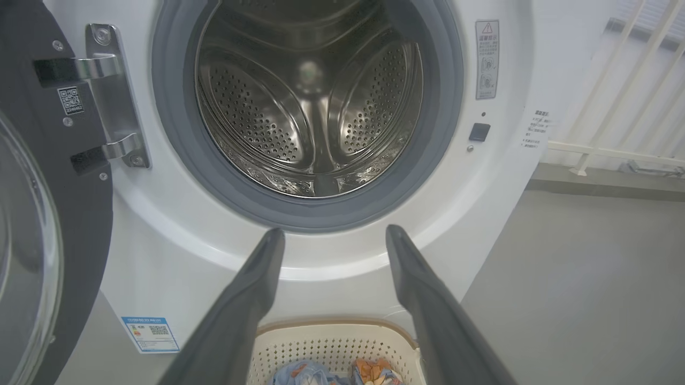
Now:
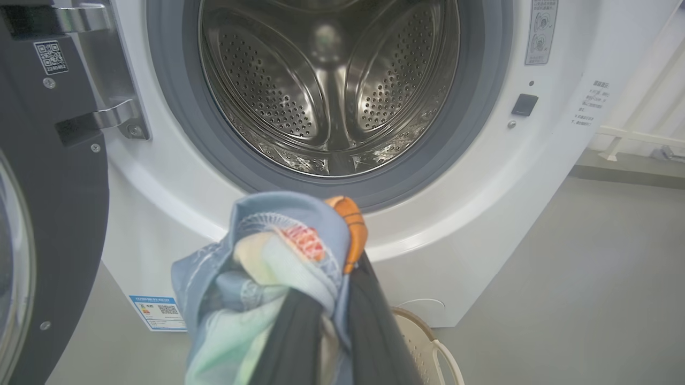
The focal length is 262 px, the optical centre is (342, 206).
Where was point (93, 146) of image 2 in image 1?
[101, 175]
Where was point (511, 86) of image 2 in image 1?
[466, 117]
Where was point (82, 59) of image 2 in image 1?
[95, 100]
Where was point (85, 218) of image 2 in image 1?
[91, 239]
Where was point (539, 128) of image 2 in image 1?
[494, 151]
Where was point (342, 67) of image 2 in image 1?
[325, 98]
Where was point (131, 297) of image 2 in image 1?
[124, 319]
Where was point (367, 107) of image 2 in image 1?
[349, 133]
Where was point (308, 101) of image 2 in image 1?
[294, 129]
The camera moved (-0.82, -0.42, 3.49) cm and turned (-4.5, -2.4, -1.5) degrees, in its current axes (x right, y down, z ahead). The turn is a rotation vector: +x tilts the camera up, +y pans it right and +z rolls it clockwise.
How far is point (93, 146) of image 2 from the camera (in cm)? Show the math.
In image 1: (101, 175)
Lens distortion: too large to triangulate
Depth by eye ≈ 21.4 cm
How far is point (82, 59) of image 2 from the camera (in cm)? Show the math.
In image 1: (95, 100)
Lens distortion: too large to triangulate
Depth by eye ≈ 19.1 cm
